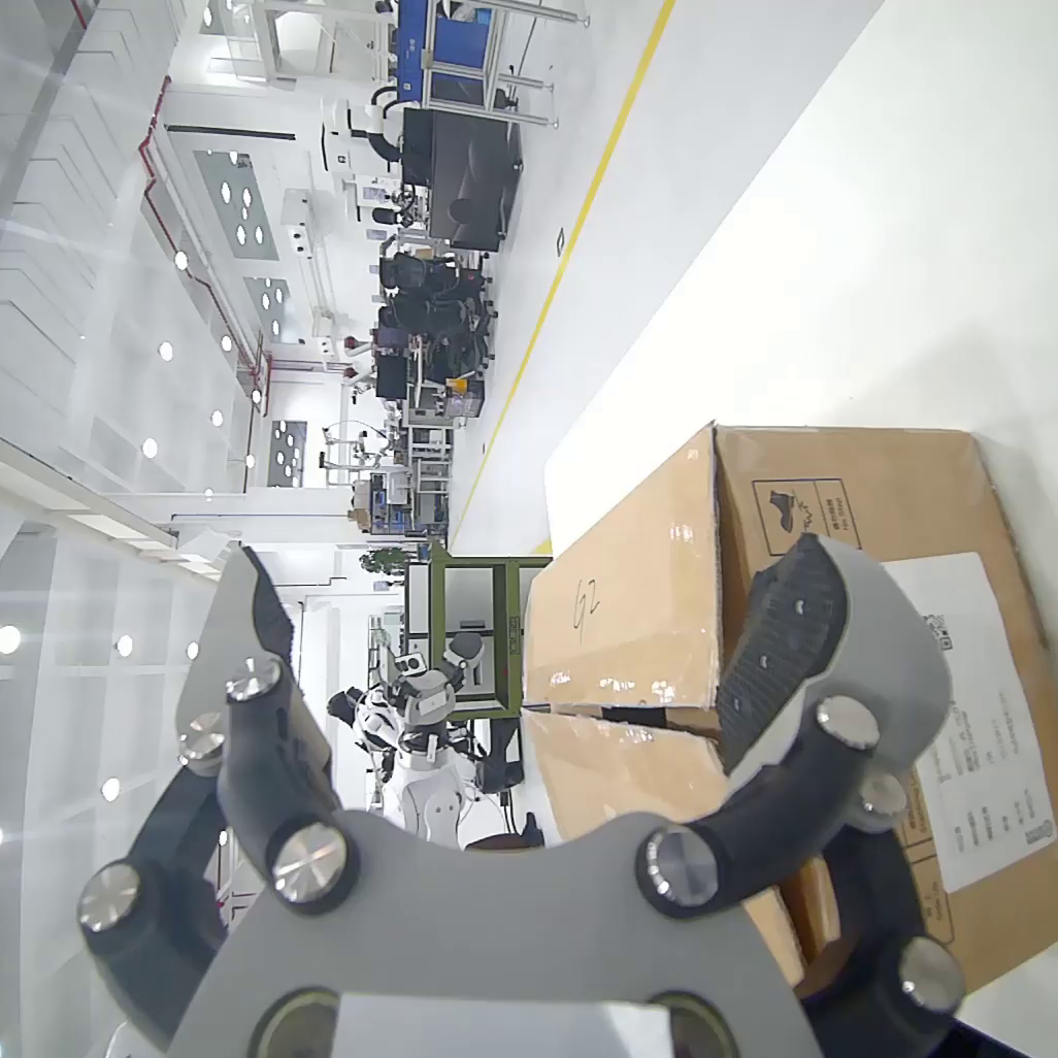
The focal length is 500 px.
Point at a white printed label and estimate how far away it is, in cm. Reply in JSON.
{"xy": [981, 742], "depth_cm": 20.0}
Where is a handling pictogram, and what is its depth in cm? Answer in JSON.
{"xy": [800, 514], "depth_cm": 21.4}
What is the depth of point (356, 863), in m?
0.06
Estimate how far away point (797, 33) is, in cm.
115.5
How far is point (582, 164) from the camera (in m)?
2.63
